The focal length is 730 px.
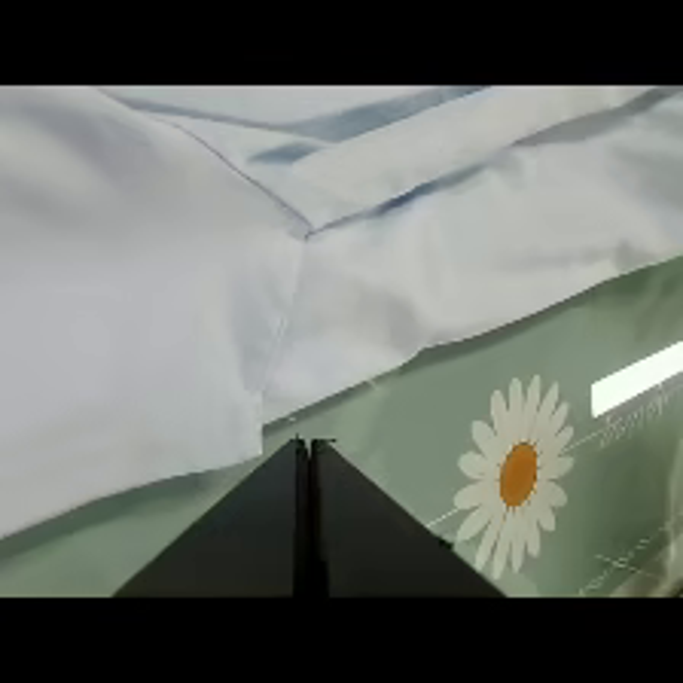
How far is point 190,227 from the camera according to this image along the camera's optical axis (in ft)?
0.850

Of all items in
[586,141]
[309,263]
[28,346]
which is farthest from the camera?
[586,141]

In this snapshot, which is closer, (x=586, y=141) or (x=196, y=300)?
(x=196, y=300)

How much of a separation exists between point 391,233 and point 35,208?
15.8cm

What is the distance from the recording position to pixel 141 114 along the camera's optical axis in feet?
0.791

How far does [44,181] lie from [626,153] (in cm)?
35.6

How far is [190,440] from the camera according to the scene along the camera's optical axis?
27.2cm

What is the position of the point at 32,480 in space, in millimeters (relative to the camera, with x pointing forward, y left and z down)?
(235, 92, 41)

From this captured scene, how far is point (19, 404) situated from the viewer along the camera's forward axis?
0.229 m

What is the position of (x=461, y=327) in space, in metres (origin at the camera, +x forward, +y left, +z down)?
(0.372, -0.073, -0.013)

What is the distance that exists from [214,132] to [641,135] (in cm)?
30.7

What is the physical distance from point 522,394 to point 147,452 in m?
0.237

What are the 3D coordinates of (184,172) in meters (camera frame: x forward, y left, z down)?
(0.254, 0.046, -0.063)

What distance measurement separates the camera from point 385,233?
32.4 cm

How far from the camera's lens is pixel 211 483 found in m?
0.281

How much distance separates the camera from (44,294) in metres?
0.229

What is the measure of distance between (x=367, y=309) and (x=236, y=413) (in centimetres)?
7.9

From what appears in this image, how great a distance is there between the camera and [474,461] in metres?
0.395

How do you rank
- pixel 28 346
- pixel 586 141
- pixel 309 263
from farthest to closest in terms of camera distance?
pixel 586 141 → pixel 309 263 → pixel 28 346

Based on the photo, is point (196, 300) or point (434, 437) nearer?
point (196, 300)

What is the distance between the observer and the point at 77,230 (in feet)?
0.764

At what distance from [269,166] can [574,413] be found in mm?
277

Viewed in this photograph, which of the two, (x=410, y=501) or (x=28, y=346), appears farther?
(x=410, y=501)
